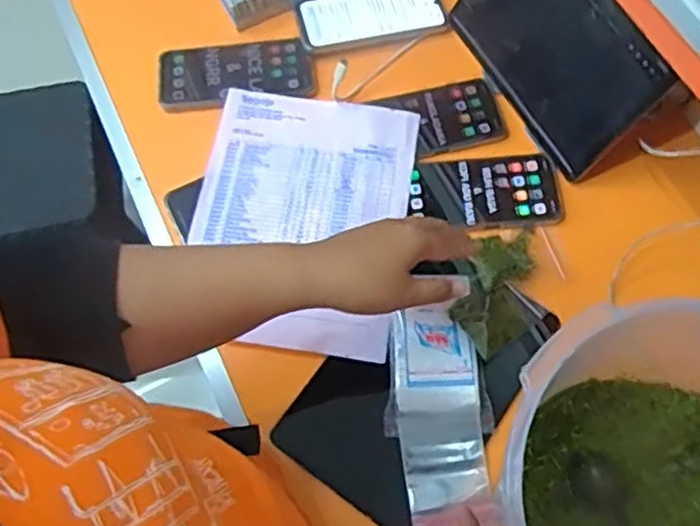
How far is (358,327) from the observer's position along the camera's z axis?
670 millimetres

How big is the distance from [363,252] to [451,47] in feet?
1.251

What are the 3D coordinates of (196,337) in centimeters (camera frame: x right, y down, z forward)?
(-10.7, 5.1, 50.0)

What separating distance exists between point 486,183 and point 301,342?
0.830ft

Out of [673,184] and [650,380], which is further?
[673,184]

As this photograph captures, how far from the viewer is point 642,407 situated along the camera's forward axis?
58.5 centimetres

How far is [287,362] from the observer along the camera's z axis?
666 millimetres

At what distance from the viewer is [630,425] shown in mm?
585

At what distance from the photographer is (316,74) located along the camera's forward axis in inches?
30.74

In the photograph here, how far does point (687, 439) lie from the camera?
1.813 ft

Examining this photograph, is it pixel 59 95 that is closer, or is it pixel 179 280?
pixel 179 280

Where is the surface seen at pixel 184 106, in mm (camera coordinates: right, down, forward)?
(-183, -175, 786)

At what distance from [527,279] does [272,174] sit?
0.941ft

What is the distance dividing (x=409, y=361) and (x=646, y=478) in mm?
219

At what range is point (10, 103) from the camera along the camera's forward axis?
49.02 inches

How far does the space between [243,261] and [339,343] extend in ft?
0.660

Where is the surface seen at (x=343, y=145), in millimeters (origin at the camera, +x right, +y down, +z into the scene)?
(-6, -125, 745)

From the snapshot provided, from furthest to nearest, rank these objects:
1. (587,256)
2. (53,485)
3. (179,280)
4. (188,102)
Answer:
1. (188,102)
2. (587,256)
3. (179,280)
4. (53,485)

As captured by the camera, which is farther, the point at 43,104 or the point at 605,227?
the point at 43,104

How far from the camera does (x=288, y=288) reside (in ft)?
1.641

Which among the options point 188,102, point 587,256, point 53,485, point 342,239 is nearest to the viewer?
point 53,485

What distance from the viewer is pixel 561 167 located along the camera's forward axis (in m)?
0.727

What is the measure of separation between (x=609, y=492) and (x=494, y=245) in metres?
0.256
